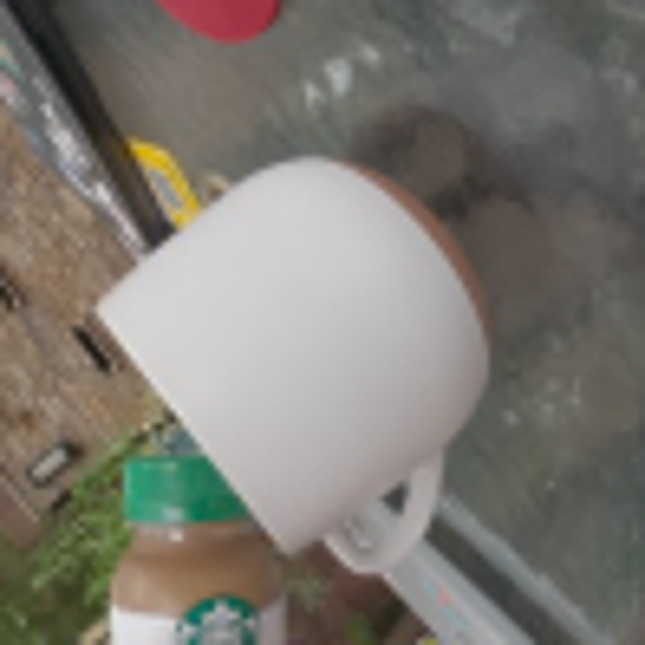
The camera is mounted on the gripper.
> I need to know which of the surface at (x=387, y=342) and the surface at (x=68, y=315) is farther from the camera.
The surface at (x=68, y=315)
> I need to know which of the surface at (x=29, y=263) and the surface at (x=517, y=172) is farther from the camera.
The surface at (x=29, y=263)
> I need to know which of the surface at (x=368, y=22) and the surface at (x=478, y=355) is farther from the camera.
The surface at (x=478, y=355)
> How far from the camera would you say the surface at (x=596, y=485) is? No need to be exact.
17 cm
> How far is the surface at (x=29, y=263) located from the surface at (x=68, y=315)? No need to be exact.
42 cm
